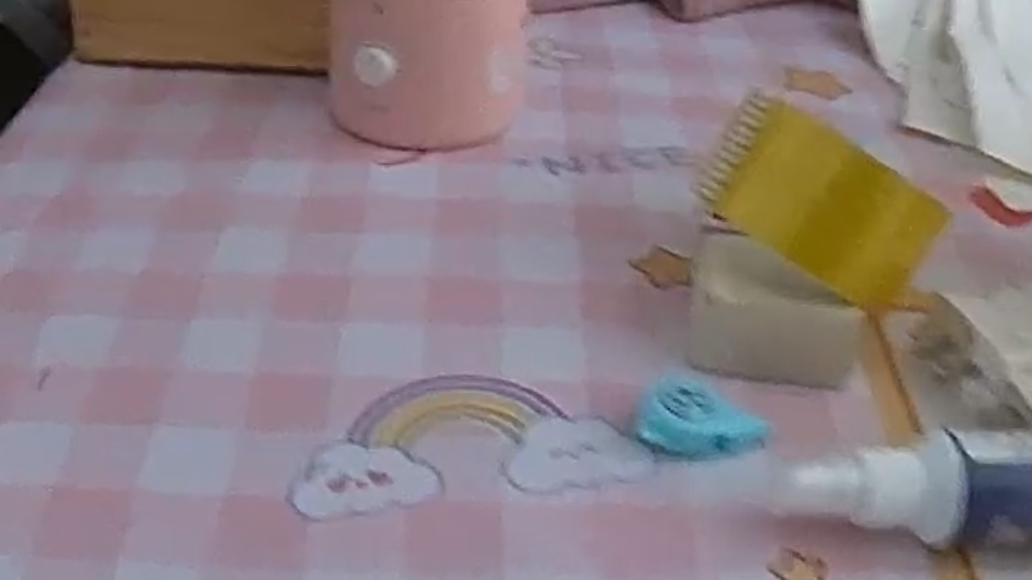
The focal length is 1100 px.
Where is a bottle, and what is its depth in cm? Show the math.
Pixel: (959, 490)
Opposite edges: (965, 546), (969, 431)
Span in pixels = √((969 - 965)² + (546 - 431)²) = 115 px
Physical span ≈ 3.2 cm
Depth = focal length × physical span / span in pixels = 1100 × 3.2 / 115 = 30.6 cm
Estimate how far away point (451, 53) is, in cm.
41.9
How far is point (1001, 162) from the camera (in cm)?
49.8
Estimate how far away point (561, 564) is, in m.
0.29
